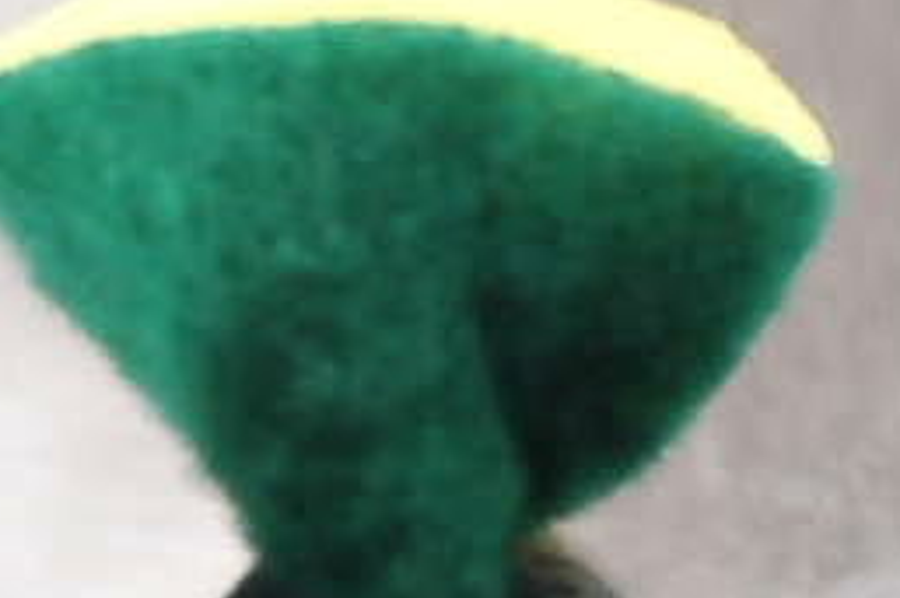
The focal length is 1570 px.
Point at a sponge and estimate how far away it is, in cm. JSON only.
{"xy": [425, 225], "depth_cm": 9.8}
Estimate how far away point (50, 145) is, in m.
0.10
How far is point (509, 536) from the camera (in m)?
0.10
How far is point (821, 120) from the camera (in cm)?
17.9
